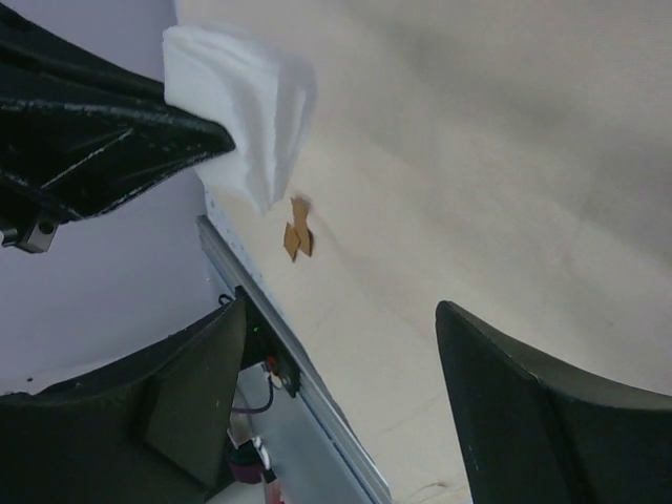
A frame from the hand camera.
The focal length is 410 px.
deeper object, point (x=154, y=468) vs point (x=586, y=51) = point (x=586, y=51)
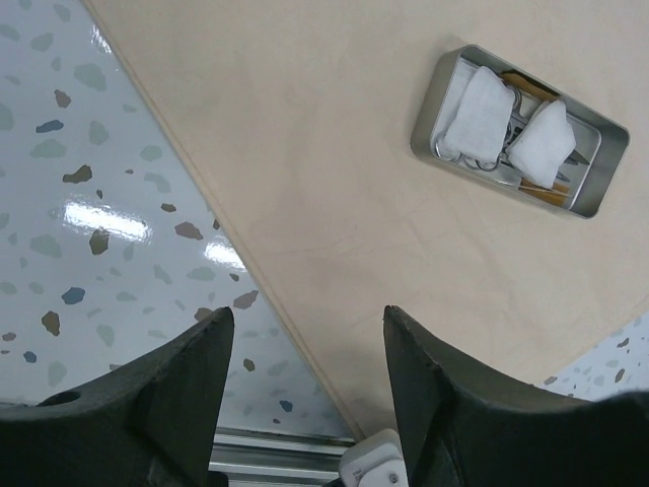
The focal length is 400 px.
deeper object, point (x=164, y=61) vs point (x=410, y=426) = point (x=164, y=61)
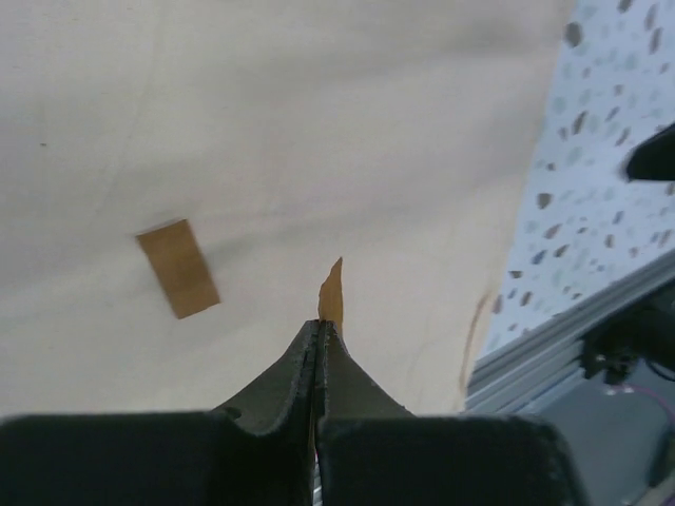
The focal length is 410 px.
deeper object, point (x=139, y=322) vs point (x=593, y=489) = point (x=593, y=489)
